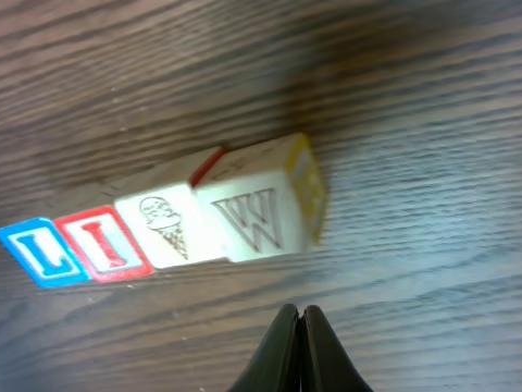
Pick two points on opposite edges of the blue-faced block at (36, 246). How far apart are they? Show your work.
Real size ≈ 2.9 cm
Edges: (20, 223), (63, 285)
Size in the image = sqrt((63 - 20)^2 + (285 - 223)^2) = 75 px
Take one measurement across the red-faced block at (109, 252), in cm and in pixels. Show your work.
Real size ≈ 2.9 cm
Edges: (82, 213), (128, 279)
Size in the image = sqrt((128 - 82)^2 + (279 - 213)^2) = 80 px
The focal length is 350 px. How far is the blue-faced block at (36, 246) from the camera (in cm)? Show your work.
Depth = focal length * real size / size in the image = 350 * 2.9 / 75 = 13.5 cm
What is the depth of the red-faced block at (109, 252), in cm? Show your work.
Depth = focal length * real size / size in the image = 350 * 2.9 / 80 = 12.7 cm
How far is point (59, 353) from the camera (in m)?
0.23
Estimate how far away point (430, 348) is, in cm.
15.7
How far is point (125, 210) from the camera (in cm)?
11.4
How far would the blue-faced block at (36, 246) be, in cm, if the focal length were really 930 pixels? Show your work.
Depth = focal length * real size / size in the image = 930 * 2.9 / 75 = 36.0 cm
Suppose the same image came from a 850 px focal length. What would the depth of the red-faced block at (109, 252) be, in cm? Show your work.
Depth = focal length * real size / size in the image = 850 * 2.9 / 80 = 30.8 cm
